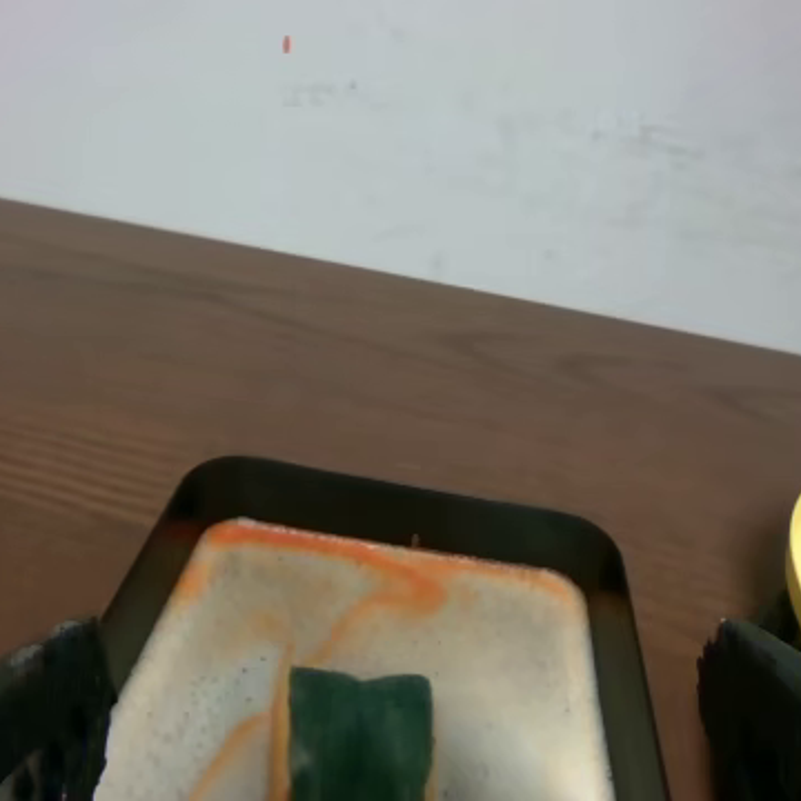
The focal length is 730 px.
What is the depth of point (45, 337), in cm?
46.3
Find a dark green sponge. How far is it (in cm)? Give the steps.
Pixel: (361, 722)
Opposite edges: (290, 734), (432, 734)
Size in the image = 432 − 290 = 142 px
Real size ≈ 4.6 cm
Depth = focal length × real size / size in the image = 730 × 4.6 / 142 = 23.6 cm
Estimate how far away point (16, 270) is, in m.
0.535
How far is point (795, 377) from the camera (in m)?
0.558
